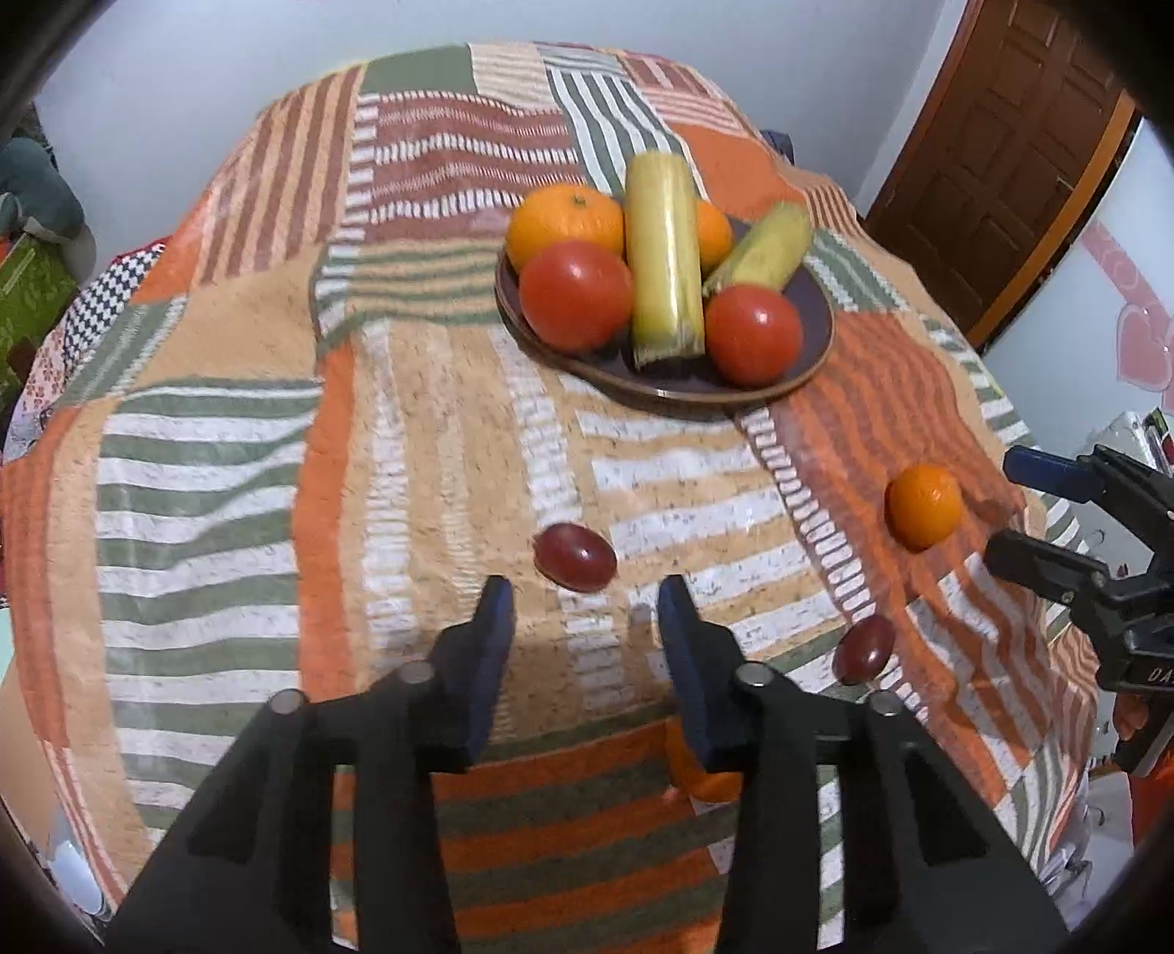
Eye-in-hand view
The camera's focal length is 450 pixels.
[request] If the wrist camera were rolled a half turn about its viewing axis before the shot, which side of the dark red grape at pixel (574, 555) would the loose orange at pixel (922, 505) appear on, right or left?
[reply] left
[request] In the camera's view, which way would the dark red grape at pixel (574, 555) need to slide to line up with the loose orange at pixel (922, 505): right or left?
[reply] right
